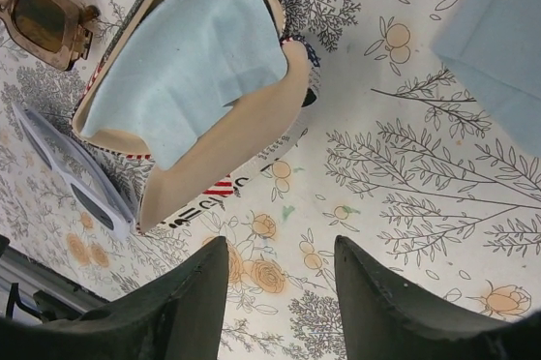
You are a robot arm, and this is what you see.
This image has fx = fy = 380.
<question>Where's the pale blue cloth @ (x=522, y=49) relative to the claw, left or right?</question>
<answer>right</answer>
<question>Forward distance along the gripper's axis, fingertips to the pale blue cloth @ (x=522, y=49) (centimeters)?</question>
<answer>5.2 cm</answer>
